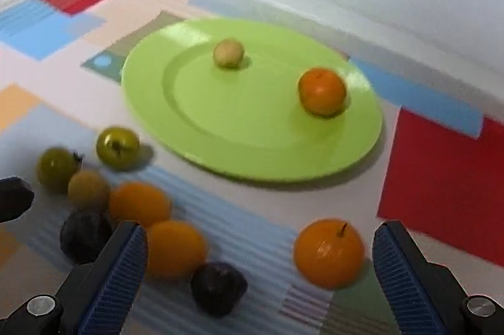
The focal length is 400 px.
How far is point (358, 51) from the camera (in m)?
0.402
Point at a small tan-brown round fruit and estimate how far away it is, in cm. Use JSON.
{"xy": [87, 187], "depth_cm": 21.0}
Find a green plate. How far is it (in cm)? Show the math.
Position in the image: (238, 123)
Edges: (122, 73), (381, 128)
Apparent size = √((381 − 122)² + (128 − 73)²) = 265 px
Physical size ≈ 21.2 cm
Depth = focal length × physical size / apparent size = 400 × 21.2 / 265 = 32.0 cm
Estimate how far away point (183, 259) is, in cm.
18.7
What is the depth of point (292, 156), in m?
0.279
